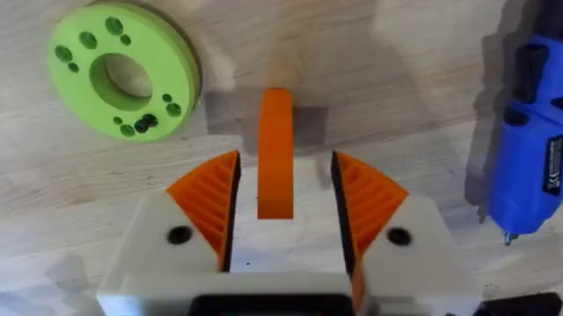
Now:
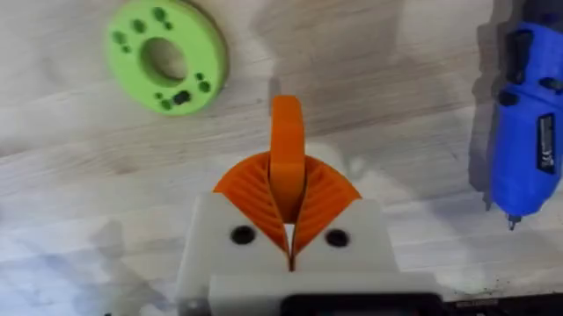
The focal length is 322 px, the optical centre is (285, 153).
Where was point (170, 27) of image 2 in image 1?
[128, 41]
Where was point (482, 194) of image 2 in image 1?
[477, 208]
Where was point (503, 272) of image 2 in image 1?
[492, 279]
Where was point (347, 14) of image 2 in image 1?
[339, 23]
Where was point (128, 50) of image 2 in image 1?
[76, 68]
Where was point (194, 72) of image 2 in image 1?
[160, 93]
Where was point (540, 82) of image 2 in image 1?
[553, 102]
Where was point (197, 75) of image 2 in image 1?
[163, 97]
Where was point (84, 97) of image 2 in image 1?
[24, 121]
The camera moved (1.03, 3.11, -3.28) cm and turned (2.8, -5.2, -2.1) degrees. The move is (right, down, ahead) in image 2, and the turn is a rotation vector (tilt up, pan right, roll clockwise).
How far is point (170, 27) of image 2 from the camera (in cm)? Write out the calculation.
In image 1: (128, 41)
Lens distortion: small
Without the rotation = (128, 41) rotated by (-2.8, 5.2, 2.1) degrees = (168, 57)
Shift in y = 57 - 27 = 30 px
Pixels from centre = 57 - 153 = -96 px
Depth = (focal length * move down - pixels from centre * move ahead) / shift = (322 * 3.11 - (-96) * (-3.28)) / 30 = (1001.42 - 314.88) / 30 = 686.54 / 30 = 22.9 cm
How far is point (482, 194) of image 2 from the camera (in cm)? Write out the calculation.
In image 1: (477, 208)
Lens distortion: small
Without the rotation = (477, 208) rotated by (-2.8, 5.2, 2.1) degrees = (519, 236)
Shift in y = 236 - 194 = 42 px
Pixels from centre = 236 - 153 = 83 px
Depth = (focal length * move down - pixels from centre * move ahead) / shift = (322 * 3.11 - 83 * (-3.28)) / 42 = (1001.42 - (-272.24)) / 42 = 1273.66 / 42 = 30.3 cm
